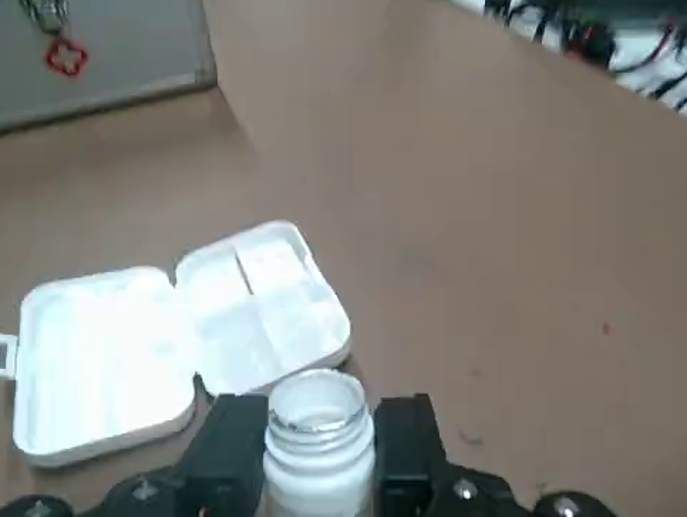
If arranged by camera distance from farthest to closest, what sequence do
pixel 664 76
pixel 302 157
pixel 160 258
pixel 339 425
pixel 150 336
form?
pixel 664 76 > pixel 302 157 > pixel 160 258 > pixel 150 336 > pixel 339 425

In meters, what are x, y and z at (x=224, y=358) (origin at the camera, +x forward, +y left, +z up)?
(0.271, 0.058, -0.048)

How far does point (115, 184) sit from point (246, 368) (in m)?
0.229

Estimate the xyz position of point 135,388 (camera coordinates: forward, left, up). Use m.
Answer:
(0.261, 0.098, -0.061)

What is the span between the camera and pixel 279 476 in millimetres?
123

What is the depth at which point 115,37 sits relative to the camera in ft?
1.545

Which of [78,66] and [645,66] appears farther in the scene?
[645,66]

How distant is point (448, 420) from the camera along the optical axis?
0.838 feet

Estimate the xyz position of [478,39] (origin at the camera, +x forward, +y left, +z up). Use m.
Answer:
(0.600, -0.150, 0.243)

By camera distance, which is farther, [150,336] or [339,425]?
[150,336]

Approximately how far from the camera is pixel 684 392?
25.8cm

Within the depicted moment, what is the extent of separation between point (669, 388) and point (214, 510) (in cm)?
23.6

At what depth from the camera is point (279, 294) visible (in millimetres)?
296

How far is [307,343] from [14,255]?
224mm

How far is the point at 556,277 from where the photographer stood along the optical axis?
32.1cm

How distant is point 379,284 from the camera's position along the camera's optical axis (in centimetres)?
32.6

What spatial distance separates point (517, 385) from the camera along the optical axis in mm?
267

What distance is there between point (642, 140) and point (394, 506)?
415 millimetres

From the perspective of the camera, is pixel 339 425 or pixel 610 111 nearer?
pixel 339 425

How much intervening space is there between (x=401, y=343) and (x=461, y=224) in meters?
0.110

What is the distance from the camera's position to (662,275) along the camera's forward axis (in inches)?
12.49

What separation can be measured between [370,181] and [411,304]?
125 mm

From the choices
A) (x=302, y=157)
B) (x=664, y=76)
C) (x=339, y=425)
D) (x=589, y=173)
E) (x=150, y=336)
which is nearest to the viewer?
(x=339, y=425)
